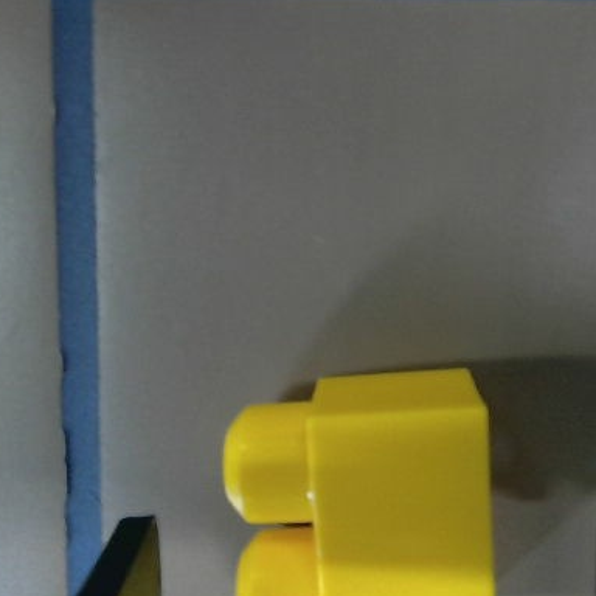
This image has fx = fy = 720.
sideways offset of the yellow block at (363,511) from fingertips: Left 0.5 centimeters
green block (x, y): No green block visible
